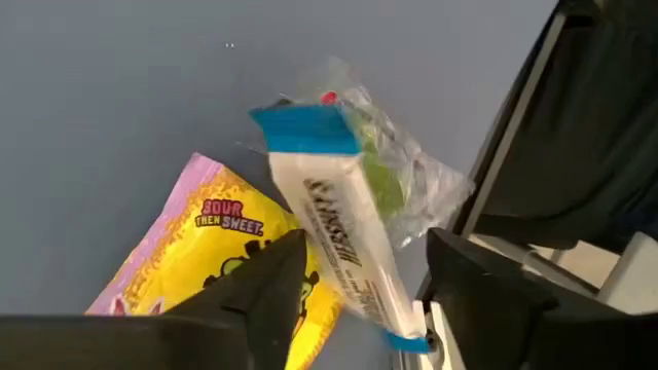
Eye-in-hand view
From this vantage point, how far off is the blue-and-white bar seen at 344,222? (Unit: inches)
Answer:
3.4 inches
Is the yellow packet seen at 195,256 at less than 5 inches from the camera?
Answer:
yes
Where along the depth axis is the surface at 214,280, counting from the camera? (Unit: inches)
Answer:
3.7 inches
